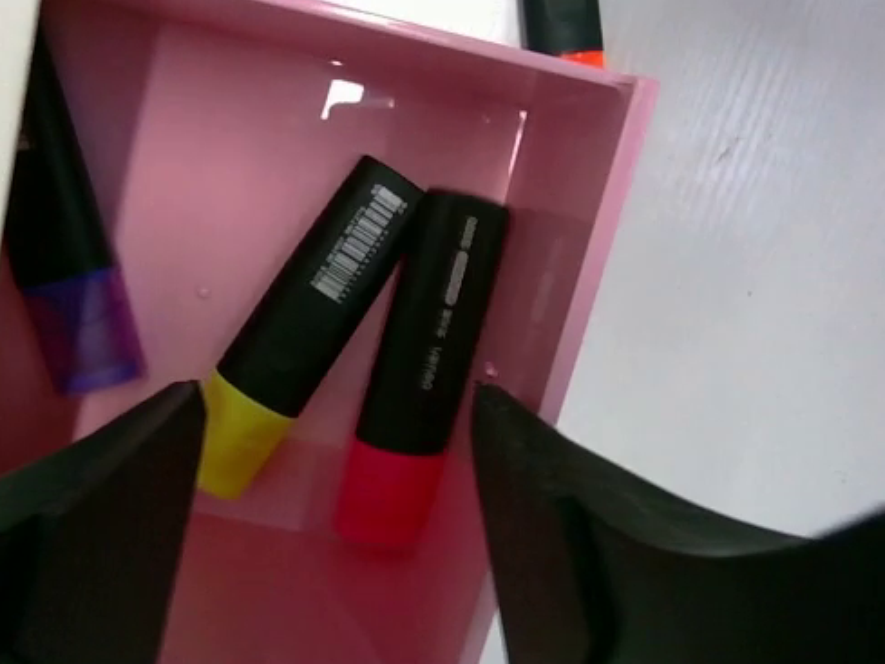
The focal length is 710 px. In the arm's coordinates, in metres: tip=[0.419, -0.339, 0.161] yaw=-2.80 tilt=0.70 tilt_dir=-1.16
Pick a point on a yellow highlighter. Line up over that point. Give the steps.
Yellow highlighter: at (306, 319)
Spot straight below the gripper: (349, 347)
Error right in the picture ~ -0.011 m
Error up in the picture ~ 0.009 m
Picture right, in the arm's axes = (cos(yaw), sin(yaw)) = (cos(-2.80), sin(-2.80)) = (-0.942, -0.335)
Picture up, in the arm's axes = (-sin(yaw), cos(yaw)) = (0.335, -0.942)
Move = error right * picture right + error up * picture up = -0.011 * (-0.942, -0.335) + 0.009 * (0.335, -0.942) = (0.013, -0.005) m
New position = tip + move = (0.419, -0.339) + (0.013, -0.005) = (0.432, -0.344) m
Distance to move = sqrt(0.013**2 + (-0.005)**2) = 0.014 m
Already lined up (within 0.02 m)? 0.014 < 0.02, so yes
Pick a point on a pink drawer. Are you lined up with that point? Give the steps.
Pink drawer: at (225, 98)
Spot straight below the gripper: (349, 347)
Error right in the picture ~ -0.032 m
Error up in the picture ~ 0.068 m
Picture right, in the arm's axes = (cos(yaw), sin(yaw)) = (cos(-2.80), sin(-2.80)) = (-0.942, -0.335)
Picture up, in the arm's axes = (-sin(yaw), cos(yaw)) = (0.335, -0.942)
Move = error right * picture right + error up * picture up = -0.032 * (-0.942, -0.335) + 0.068 * (0.335, -0.942) = (0.053, -0.053) m
New position = tip + move = (0.419, -0.339) + (0.053, -0.053) = (0.472, -0.392) m
Distance to move = sqrt(0.053**2 + (-0.053)**2) = 0.075 m
Lined up (within 0.02 m)? 0.075 >= 0.02, so no
